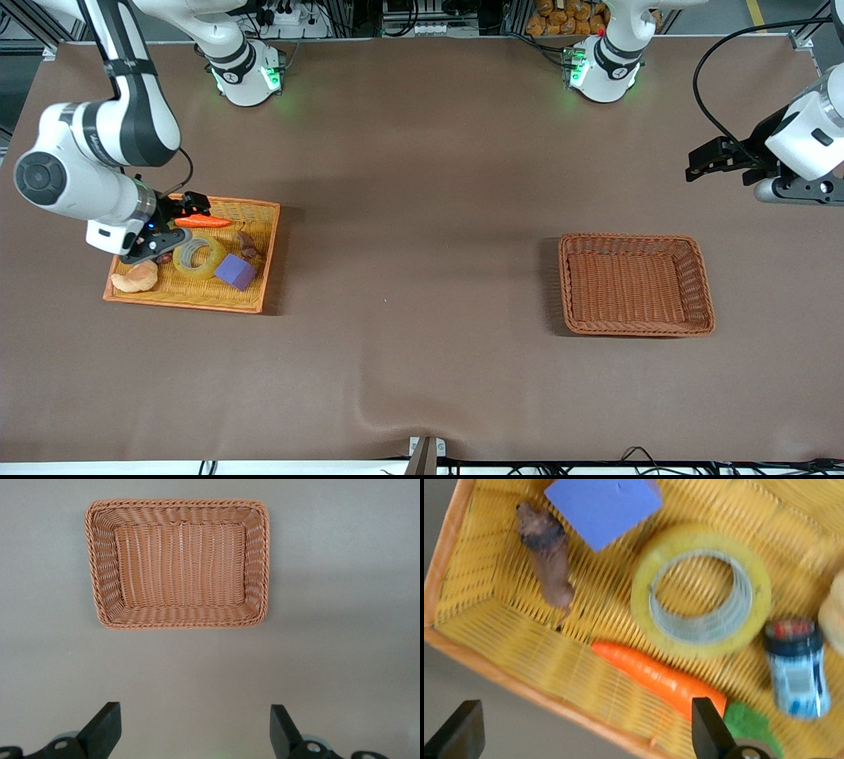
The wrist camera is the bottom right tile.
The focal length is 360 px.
(1) Longest visible extent of the blue-labelled can at (797,669)? Use a full sentence.
Solution: Taking its longest dimension, the blue-labelled can at (797,669) measures about 89 mm.
(2) nearer the camera? the blue-labelled can at (797,669) or the tray at (462,505)
Use a full sentence.
Solution: Of the blue-labelled can at (797,669) and the tray at (462,505), nearest the camera position is the tray.
(3) Could you tell me how far apart the tray at (462,505) and the blue-labelled can at (797,669) really are? Use a full sentence.
Solution: The Euclidean distance from the tray at (462,505) to the blue-labelled can at (797,669) measures 302 mm.
